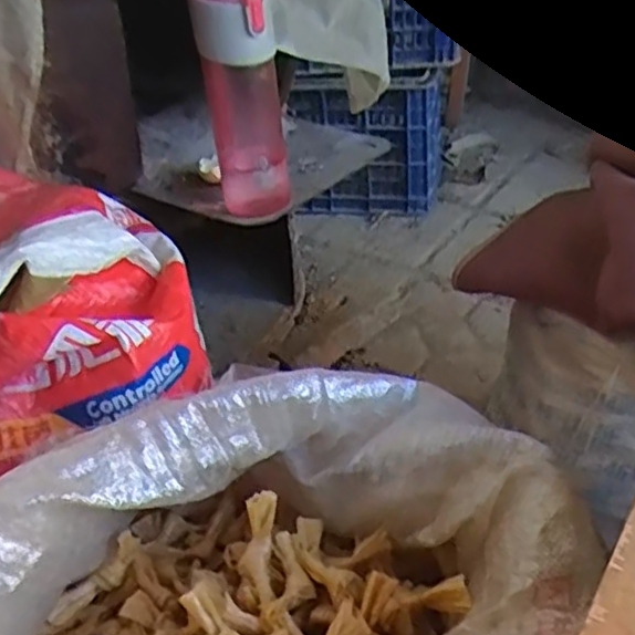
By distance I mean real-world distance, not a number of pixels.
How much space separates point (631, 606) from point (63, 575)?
327 mm

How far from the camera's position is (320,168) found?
2.831 ft

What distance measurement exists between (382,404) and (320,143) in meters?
0.498

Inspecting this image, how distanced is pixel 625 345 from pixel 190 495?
400 millimetres

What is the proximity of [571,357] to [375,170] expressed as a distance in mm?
920

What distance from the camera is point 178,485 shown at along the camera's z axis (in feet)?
1.507

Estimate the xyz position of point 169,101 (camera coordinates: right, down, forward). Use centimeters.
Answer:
(-19.1, -27.9, 98.6)

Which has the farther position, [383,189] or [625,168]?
[383,189]

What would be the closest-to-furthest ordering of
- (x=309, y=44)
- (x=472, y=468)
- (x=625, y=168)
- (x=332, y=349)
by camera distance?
1. (x=472, y=468)
2. (x=625, y=168)
3. (x=309, y=44)
4. (x=332, y=349)

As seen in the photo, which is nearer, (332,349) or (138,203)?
(138,203)

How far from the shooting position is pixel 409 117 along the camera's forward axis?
145.6 centimetres

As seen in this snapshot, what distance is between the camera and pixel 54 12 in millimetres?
664

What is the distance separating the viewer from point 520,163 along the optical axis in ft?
5.579

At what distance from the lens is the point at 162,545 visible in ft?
1.909

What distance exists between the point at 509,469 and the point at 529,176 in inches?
51.99

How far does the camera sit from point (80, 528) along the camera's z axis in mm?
445

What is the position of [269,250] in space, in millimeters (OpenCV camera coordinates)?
(-91, -126, 1428)

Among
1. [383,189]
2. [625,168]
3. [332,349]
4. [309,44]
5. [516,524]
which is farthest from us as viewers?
[383,189]

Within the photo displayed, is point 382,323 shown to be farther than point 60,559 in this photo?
Yes

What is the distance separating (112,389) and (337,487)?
20.7 cm

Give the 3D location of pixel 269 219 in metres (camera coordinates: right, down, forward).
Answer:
(-0.049, -0.100, 0.770)

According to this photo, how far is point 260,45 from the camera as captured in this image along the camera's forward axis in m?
0.687

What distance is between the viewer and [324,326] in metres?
1.160
